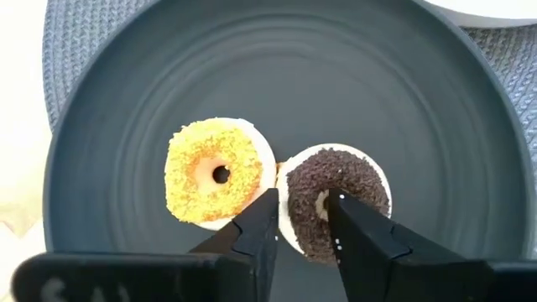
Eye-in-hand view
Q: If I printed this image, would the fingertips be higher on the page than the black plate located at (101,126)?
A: no
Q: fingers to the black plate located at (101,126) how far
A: 3.5 in
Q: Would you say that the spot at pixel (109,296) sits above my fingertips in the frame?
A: no
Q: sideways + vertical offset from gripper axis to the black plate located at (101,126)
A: left: 3.3 in / up: 1.1 in
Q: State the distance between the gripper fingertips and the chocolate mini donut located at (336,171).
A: 0.8 in
